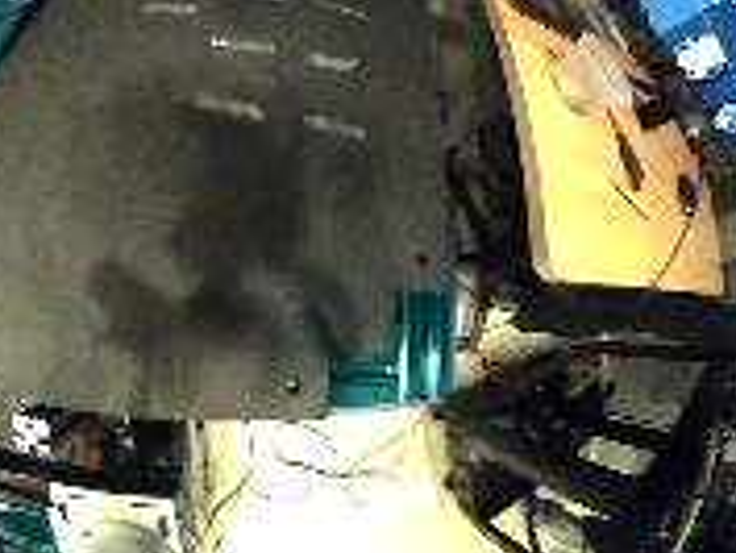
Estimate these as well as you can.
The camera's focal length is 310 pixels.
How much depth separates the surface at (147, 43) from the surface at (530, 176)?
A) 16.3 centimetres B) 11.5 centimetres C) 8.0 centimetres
A
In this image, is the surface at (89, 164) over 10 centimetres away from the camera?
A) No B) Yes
B
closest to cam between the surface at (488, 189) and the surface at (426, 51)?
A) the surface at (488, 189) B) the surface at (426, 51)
B
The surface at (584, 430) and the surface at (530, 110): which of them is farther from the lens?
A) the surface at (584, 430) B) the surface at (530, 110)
A
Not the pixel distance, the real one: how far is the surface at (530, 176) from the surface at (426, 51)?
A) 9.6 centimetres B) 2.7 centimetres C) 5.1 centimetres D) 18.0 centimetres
D
